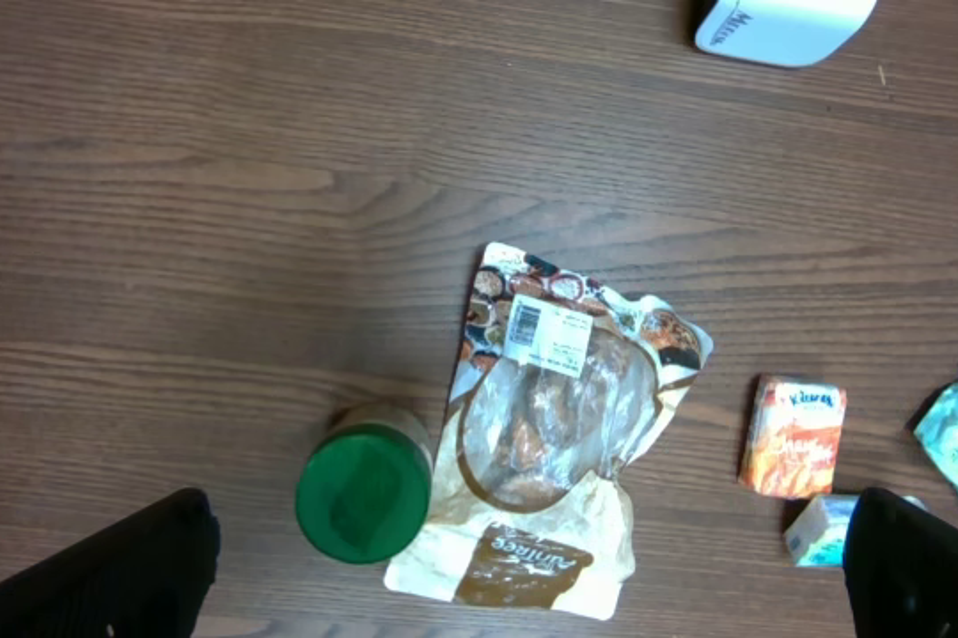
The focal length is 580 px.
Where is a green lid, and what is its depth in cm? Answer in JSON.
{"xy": [366, 475], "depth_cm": 28.1}
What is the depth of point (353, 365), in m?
0.362
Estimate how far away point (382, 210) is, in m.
0.361
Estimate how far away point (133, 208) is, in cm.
34.5
